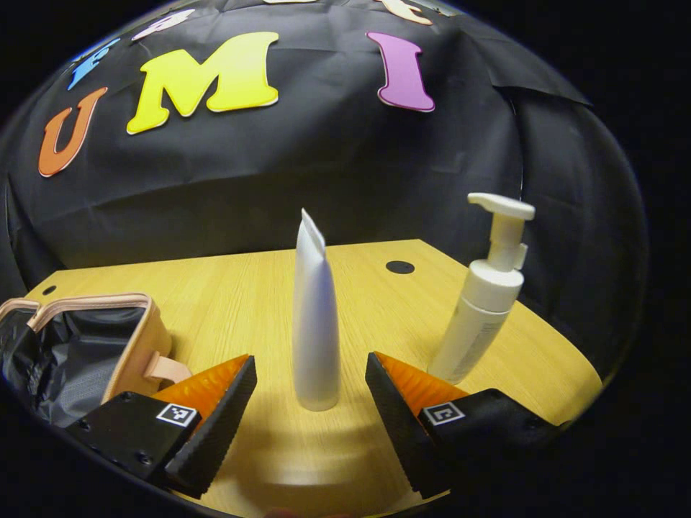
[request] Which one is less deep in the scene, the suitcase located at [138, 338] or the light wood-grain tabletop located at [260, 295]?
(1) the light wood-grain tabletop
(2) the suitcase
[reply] (2)
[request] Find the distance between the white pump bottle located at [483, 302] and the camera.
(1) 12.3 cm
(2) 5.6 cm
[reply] (1)
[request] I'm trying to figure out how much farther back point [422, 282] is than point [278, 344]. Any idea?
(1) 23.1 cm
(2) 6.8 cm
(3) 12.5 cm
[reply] (3)
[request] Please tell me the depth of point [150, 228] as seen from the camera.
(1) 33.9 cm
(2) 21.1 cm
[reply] (1)
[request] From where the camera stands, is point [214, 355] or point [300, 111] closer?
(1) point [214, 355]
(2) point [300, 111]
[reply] (1)
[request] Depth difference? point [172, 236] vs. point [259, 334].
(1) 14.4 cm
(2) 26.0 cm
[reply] (1)
